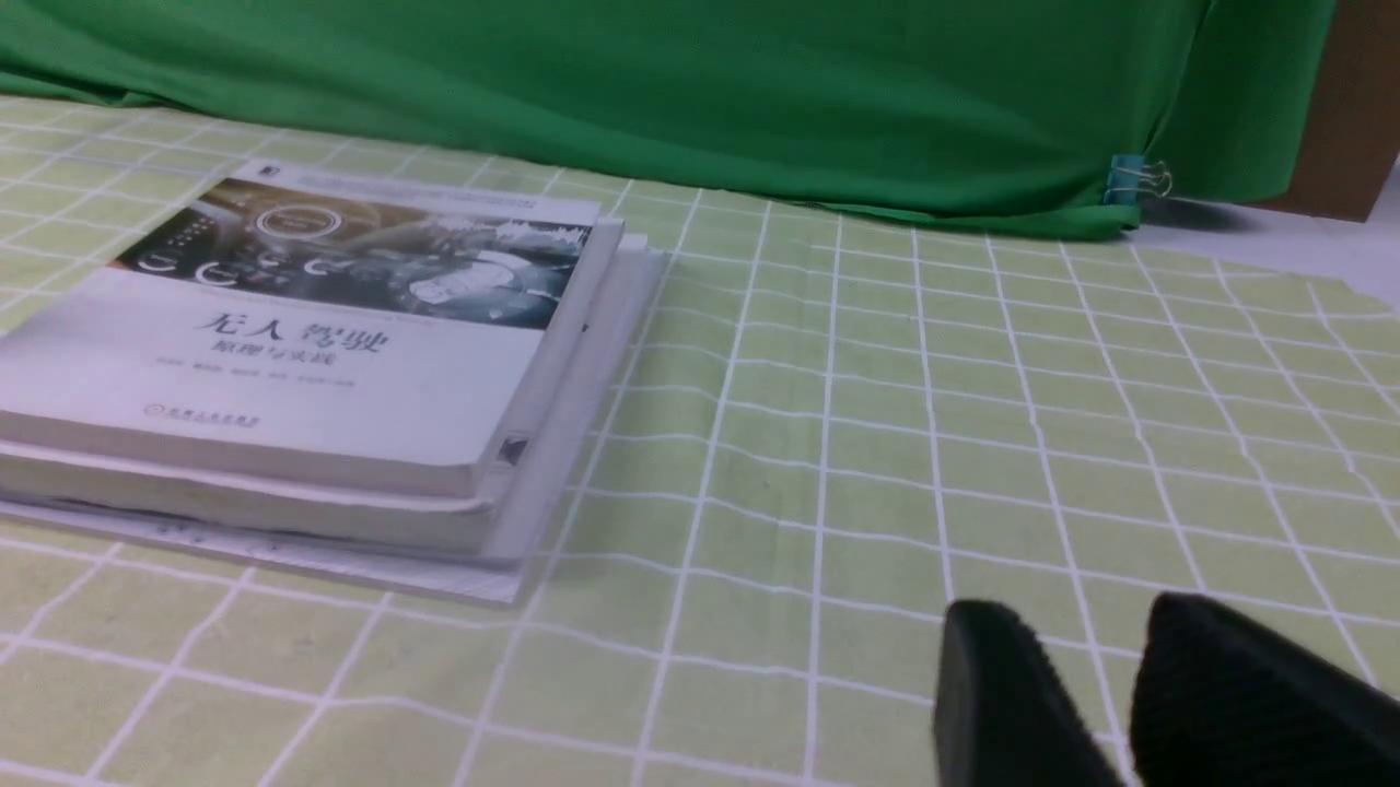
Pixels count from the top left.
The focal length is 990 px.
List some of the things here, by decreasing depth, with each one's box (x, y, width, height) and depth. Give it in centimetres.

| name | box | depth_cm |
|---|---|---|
| metal binder clip | [1102, 155, 70, 50] | 61.9 |
| green cloth | [0, 0, 1330, 239] | 61.4 |
| white book | [0, 162, 656, 398] | 40.0 |

